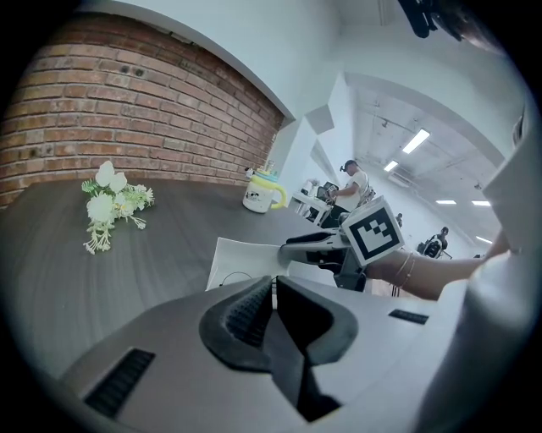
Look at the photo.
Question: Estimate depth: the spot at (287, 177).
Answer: 117 centimeters

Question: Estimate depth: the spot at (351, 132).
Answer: 246 centimeters

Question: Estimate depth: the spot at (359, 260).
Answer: 14 centimeters

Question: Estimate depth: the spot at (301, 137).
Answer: 102 centimeters

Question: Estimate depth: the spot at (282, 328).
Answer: 15 centimeters

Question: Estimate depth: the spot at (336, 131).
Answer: 174 centimeters

